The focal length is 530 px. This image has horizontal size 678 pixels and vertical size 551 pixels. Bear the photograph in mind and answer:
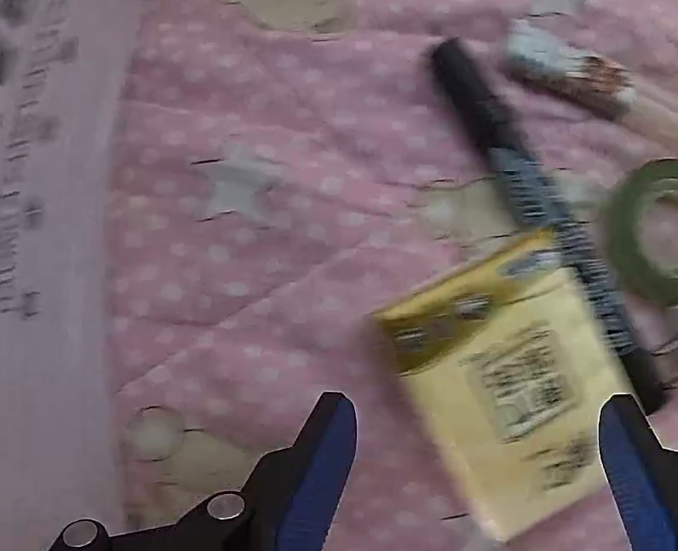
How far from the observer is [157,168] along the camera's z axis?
0.158 m

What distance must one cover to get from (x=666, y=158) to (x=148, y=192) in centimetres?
17.4

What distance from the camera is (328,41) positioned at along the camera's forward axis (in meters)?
0.161

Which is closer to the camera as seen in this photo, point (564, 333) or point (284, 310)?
point (564, 333)

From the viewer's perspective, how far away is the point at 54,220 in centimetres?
12.2

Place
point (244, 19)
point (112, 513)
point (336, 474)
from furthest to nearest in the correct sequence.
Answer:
point (244, 19) > point (112, 513) > point (336, 474)

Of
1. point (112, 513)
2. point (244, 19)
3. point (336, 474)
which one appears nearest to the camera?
point (336, 474)

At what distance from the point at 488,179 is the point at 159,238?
10.4cm

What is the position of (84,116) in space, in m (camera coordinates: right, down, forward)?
(-0.075, -0.043, 0.133)

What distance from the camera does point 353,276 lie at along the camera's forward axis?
6.02 inches

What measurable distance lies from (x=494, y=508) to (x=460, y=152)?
105 mm

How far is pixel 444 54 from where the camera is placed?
0.151 meters

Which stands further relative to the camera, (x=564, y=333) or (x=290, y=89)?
(x=290, y=89)

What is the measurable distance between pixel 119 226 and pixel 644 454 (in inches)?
6.12

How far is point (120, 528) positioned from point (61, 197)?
0.098 metres

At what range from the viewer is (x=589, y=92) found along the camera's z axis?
0.491 ft

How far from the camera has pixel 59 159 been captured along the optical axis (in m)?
0.122

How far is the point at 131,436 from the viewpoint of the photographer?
152 millimetres

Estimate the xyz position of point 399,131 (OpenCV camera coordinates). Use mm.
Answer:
(18, -44, 157)

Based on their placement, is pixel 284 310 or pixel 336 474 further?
pixel 284 310

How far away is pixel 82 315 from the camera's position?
13.8 cm

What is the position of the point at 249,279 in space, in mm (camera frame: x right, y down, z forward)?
(-27, 1, 154)

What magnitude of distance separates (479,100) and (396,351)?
0.078 m
